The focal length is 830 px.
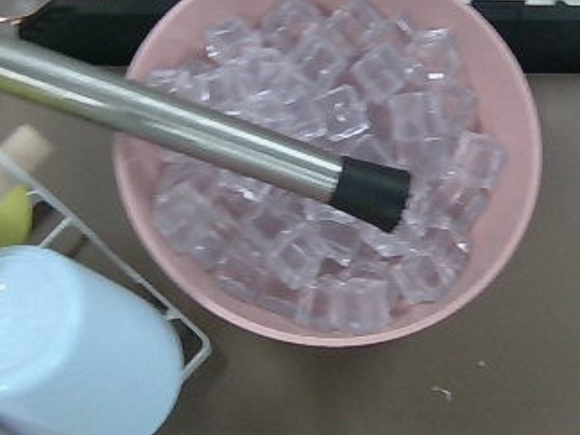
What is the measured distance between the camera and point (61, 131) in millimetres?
506

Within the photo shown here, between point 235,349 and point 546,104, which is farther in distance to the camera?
point 546,104

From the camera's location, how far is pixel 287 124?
16.54 inches

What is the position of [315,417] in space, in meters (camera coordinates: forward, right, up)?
(0.448, 0.014, -0.106)

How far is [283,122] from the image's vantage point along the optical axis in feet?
1.38

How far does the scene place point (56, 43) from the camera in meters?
0.51

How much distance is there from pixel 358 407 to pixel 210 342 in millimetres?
87

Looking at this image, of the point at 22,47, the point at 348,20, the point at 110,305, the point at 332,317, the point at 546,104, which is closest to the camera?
the point at 110,305

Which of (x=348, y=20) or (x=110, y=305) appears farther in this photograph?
(x=348, y=20)

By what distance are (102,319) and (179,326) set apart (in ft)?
0.48

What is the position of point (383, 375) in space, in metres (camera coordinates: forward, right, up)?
(0.453, 0.051, -0.085)

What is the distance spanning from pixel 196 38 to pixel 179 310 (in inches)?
5.82

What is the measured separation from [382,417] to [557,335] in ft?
0.35

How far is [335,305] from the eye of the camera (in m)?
0.41

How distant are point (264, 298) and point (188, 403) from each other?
0.08m

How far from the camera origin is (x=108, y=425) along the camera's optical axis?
1.119 feet

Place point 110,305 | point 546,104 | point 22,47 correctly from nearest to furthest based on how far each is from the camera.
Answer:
point 110,305 < point 22,47 < point 546,104

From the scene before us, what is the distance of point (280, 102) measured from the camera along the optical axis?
422 millimetres

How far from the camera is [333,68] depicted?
0.44 m

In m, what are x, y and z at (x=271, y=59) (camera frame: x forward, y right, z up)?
(0.428, -0.010, 0.081)

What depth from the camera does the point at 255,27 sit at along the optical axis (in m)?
0.44

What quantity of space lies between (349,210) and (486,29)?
116mm

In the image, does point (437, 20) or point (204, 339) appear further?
point (204, 339)
